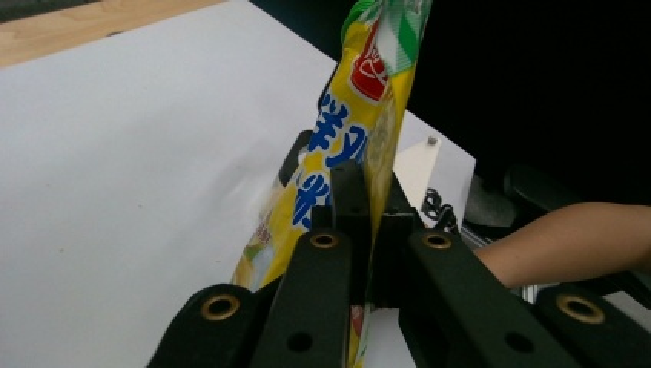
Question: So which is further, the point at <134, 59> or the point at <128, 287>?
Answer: The point at <134, 59>

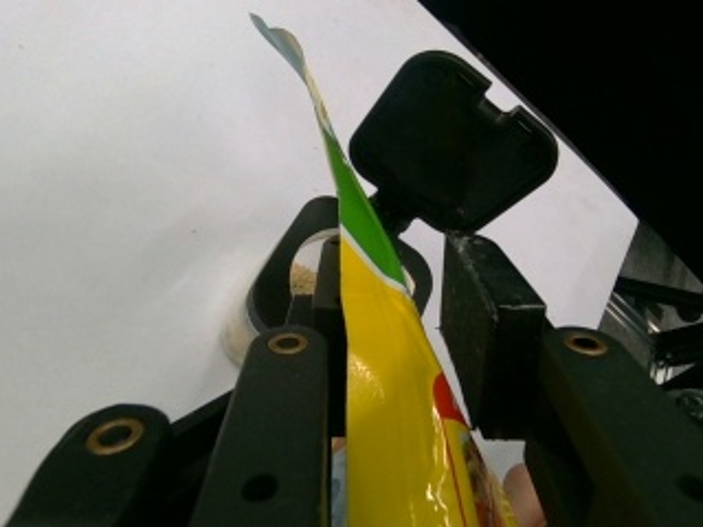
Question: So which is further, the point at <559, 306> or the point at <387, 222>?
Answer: The point at <559, 306>

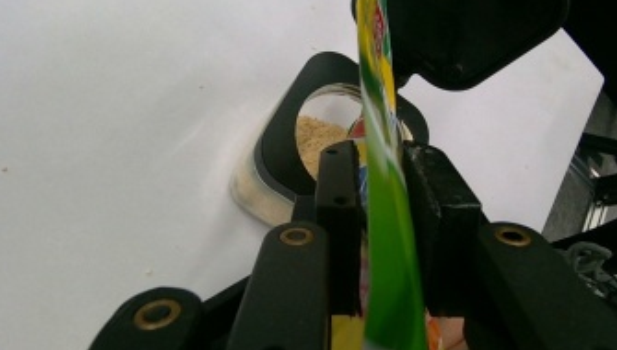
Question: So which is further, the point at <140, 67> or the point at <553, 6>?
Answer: The point at <140, 67>

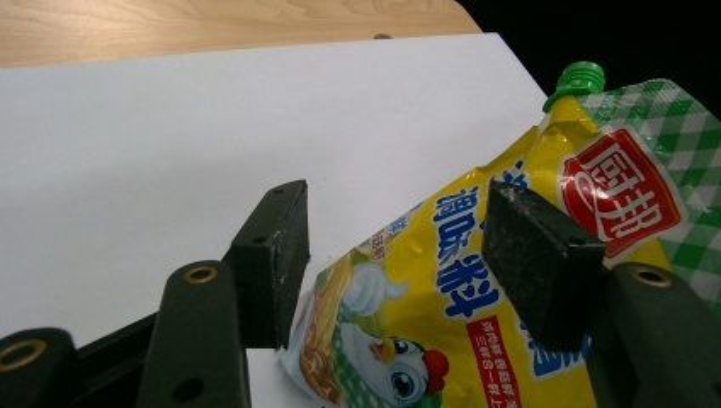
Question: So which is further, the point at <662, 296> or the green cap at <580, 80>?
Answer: The green cap at <580, 80>

